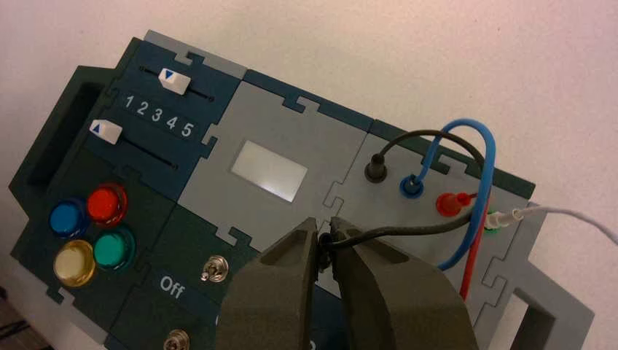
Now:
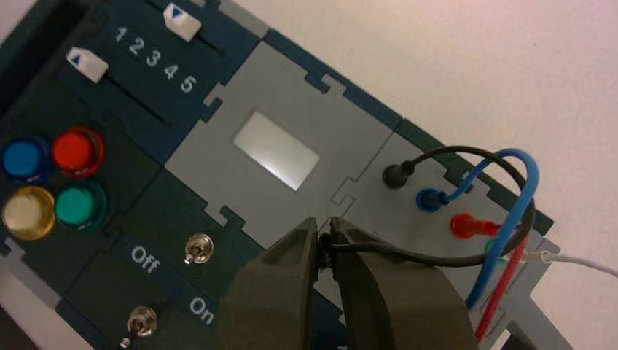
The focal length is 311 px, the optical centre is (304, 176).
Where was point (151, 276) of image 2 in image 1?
[178, 301]
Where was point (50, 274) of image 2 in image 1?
[96, 313]
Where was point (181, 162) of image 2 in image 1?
[190, 196]
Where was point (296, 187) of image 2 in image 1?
[291, 199]
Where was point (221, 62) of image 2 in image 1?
[212, 106]
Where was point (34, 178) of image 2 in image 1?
[75, 232]
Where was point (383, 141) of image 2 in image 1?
[360, 143]
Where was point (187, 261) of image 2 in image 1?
[204, 278]
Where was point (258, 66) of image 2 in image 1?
[242, 103]
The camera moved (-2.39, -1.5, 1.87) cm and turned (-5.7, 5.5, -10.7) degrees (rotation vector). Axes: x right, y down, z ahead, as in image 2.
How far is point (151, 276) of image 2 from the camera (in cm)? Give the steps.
Same point in image 1: (178, 301)
Lens distortion: small
Corrected for the turn = (178, 301) rotated by (5.7, -5.5, 10.7) degrees = (128, 243)
Shift in y = 243 − 276 = -33 px
Pixels from centre = 243 − 176 = 67 px
Depth = (focal length × move down − pixels from centre × move ahead) / shift = (311 × (-1.5) − 67 × 1.87) / (-33) = (-466.5 − 125.29) / (-33) = -591.79 / (-33) = 17.9 cm
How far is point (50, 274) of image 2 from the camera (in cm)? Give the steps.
Same point in image 1: (96, 313)
Lens distortion: small
Corrected for the turn = (96, 313) rotated by (5.7, -5.5, 10.7) degrees = (37, 242)
Shift in y = 242 − 274 = -32 px
Pixels from centre = 242 − 176 = 66 px
Depth = (focal length × move down − pixels from centre × move ahead) / shift = (311 × (-1.5) − 66 × 1.87) / (-32) = (-466.5 − 123.42) / (-32) = -589.92 / (-32) = 18.4 cm
